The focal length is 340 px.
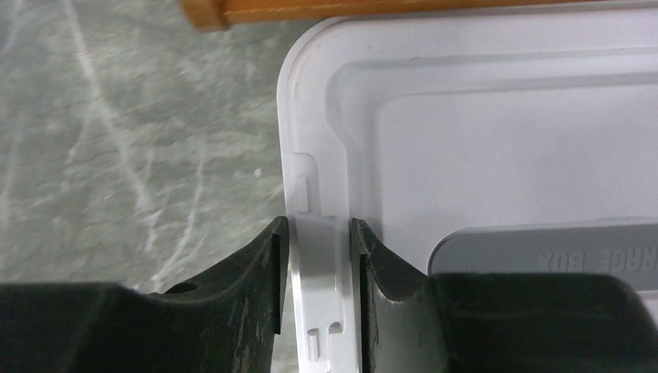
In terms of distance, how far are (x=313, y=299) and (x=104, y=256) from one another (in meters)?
0.104

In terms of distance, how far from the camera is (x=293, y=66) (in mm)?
135

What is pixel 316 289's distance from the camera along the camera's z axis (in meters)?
0.154

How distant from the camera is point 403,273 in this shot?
0.278 ft

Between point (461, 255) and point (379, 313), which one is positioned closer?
point (379, 313)

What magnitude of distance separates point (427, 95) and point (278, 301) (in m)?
0.102

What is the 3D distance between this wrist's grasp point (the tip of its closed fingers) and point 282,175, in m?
0.030

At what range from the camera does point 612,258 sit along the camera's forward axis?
14.9 cm

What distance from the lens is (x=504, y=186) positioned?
0.481 ft

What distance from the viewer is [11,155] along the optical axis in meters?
0.154

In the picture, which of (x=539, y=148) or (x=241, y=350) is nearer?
(x=241, y=350)

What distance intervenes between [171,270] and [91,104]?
0.276 ft

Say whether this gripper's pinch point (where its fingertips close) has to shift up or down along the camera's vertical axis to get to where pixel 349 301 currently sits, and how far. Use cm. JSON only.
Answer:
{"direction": "down", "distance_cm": 3.6}

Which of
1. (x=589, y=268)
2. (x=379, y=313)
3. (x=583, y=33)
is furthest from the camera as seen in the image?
(x=589, y=268)

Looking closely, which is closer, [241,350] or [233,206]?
[241,350]

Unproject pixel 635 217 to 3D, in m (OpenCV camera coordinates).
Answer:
(0.133, 0.014, 0.147)

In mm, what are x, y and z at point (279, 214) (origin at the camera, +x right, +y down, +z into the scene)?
(-26, 14, 159)

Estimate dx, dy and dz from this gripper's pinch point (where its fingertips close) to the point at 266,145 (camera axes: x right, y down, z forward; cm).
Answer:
(-2.5, -3.7, 0.4)

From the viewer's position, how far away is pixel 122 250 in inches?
6.39

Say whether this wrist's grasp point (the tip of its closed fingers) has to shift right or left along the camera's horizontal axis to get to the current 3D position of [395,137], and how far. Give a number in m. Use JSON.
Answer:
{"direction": "right", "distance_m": 0.031}

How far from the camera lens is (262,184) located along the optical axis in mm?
156

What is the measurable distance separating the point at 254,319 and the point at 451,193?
99mm

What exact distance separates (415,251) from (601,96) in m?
0.101

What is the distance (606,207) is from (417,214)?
0.083 m

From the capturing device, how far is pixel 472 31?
0.126 metres

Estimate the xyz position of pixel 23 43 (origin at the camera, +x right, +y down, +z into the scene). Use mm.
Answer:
(-135, -61, 144)

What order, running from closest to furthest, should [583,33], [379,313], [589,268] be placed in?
1. [379,313]
2. [583,33]
3. [589,268]
